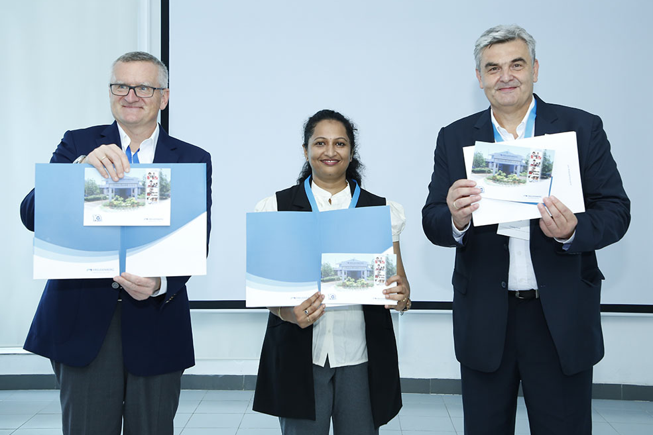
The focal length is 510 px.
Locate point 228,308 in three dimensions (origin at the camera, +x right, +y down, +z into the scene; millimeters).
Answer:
(-745, 690, 3908)

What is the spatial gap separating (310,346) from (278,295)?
9.6 inches

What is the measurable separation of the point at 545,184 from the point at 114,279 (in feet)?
4.44

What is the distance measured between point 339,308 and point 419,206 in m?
2.15

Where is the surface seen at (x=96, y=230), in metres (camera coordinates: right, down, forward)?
(-0.71, 0.04, 1.58)

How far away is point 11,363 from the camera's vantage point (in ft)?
13.3

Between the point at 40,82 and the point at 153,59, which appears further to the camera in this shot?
the point at 40,82

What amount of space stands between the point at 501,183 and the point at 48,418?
347 centimetres

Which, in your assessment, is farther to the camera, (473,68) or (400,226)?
(473,68)

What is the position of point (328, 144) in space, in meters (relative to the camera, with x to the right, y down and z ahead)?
(0.01, -0.29, 2.02)

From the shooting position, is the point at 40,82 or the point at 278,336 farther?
the point at 40,82

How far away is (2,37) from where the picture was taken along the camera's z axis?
3961mm

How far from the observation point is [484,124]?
5.96 ft

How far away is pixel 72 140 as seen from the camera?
5.64 feet

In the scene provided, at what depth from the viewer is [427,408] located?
12.3 ft

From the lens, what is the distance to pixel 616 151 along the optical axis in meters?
3.77

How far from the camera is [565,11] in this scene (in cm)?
376

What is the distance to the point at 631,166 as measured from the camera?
375 centimetres

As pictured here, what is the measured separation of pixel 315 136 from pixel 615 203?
1.09m

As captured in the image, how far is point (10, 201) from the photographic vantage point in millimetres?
4006

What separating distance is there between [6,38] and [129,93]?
3038mm
